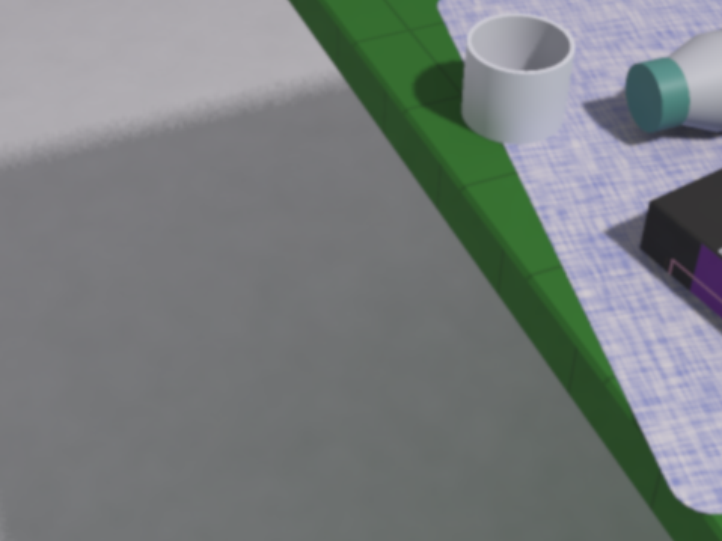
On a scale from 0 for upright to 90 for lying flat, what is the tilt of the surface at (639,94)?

0°.

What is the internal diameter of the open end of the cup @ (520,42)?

42 millimeters.

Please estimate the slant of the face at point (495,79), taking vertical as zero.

0°.

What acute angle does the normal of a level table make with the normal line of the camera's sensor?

47°.

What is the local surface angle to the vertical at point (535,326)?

0°.

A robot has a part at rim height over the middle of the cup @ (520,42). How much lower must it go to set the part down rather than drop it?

35 millimeters.

